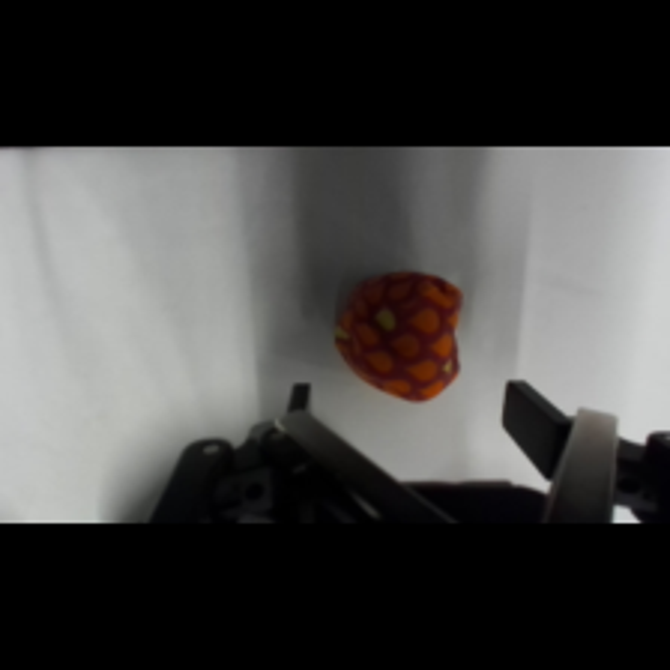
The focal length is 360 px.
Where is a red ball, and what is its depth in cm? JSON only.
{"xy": [399, 333], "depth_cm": 16.1}
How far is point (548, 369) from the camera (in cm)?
22.2
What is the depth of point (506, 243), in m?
0.204
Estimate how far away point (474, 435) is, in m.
0.229
